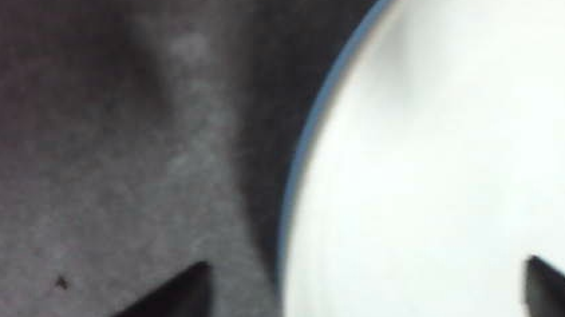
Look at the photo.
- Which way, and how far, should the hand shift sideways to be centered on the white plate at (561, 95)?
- Right: 6.0 cm.
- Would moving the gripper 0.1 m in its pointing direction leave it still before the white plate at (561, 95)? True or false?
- False.
